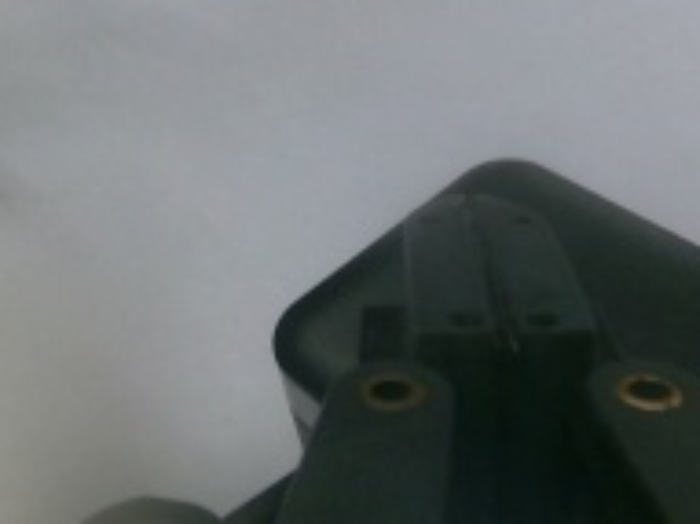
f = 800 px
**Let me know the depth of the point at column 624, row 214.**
around 11.5 centimetres

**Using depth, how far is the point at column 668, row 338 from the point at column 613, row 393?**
around 2.7 centimetres

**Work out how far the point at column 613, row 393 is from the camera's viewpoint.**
around 6.8 centimetres

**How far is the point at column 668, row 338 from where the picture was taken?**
around 9.1 centimetres

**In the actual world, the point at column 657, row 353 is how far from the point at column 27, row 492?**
around 13.6 centimetres

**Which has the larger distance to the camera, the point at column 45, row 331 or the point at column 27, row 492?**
the point at column 45, row 331

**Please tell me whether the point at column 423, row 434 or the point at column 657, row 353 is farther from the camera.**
the point at column 657, row 353

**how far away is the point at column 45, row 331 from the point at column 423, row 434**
around 16.1 centimetres

